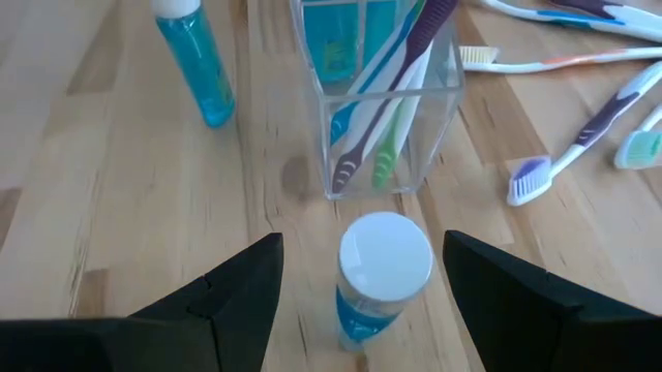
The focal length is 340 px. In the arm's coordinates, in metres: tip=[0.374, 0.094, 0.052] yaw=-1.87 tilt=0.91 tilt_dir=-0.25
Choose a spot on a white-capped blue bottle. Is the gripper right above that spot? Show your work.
White-capped blue bottle: pixel (382, 274)
Where the gripper would land: (369, 242)
Error right in the image ~ 0.001 m
Error up in the image ~ -0.019 m
Image right, in the arm's axes = (cos(yaw), sin(yaw)) = (cos(-1.87), sin(-1.87)) = (-0.295, -0.956)
Image up, in the arm's axes = (-sin(yaw), cos(yaw)) = (0.956, -0.295)
Move = error right * image right + error up * image up = 0.001 * (-0.295, -0.956) + (-0.019) * (0.956, -0.295) = (-0.018, 0.005) m
Goal = tip + move = (0.374, 0.094) + (-0.018, 0.005) = (0.356, 0.099) m
Length of the move = sqrt((-0.018)**2 + 0.005**2) = 0.019 m
Lined up (within 0.02 m)? 0.019 < 0.02, so yes
